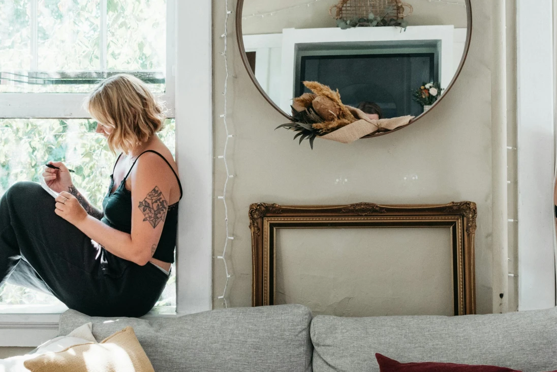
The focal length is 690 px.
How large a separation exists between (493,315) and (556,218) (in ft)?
1.57

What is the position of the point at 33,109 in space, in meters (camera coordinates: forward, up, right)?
(2.80, 0.30, -0.94)

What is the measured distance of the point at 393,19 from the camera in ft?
8.04

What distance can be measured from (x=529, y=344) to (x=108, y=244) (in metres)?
1.45

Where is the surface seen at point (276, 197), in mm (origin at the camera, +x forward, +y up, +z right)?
(2647, -41, -2)

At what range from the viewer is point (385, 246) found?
2577 mm

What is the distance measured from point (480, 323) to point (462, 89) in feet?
2.78

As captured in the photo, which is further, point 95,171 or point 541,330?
point 95,171

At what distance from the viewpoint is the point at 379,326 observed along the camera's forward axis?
91.3 inches

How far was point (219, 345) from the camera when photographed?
2341 millimetres

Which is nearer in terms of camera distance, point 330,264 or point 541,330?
point 541,330

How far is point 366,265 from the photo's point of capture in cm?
259

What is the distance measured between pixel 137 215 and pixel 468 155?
121 cm

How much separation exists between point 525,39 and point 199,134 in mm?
1269

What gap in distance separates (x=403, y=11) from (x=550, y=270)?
110 cm

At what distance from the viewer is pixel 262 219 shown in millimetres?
2625

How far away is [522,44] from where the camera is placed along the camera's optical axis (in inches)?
97.3

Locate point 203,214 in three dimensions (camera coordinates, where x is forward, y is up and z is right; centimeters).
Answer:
(266, -10, -27)

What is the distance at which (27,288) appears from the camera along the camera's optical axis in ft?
9.49

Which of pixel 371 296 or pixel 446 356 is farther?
pixel 371 296

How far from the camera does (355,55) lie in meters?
2.47
